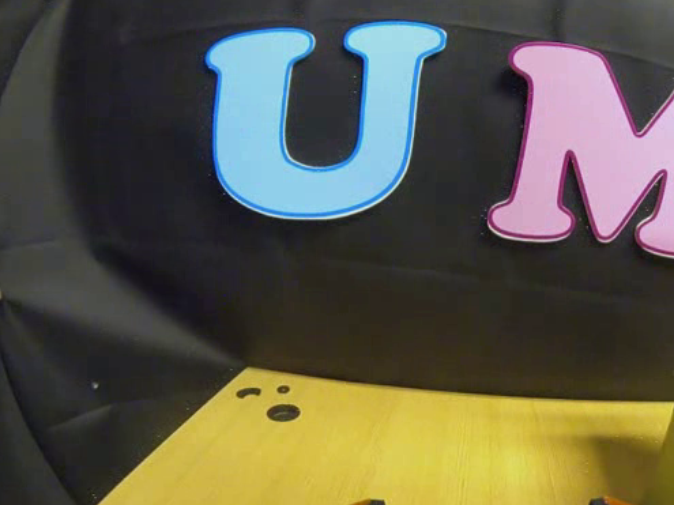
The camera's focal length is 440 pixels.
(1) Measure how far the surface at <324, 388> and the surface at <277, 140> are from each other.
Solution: 46.4 cm.
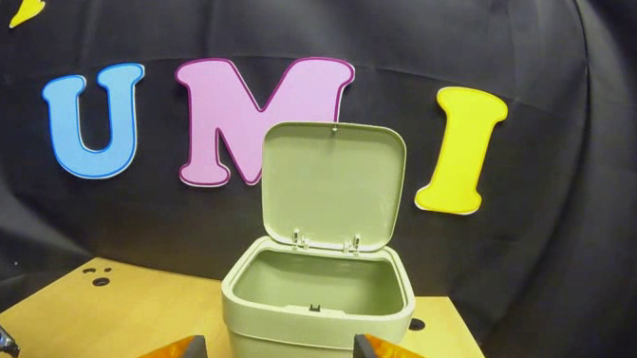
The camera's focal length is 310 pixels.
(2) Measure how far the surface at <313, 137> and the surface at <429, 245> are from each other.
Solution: 43.7 cm.
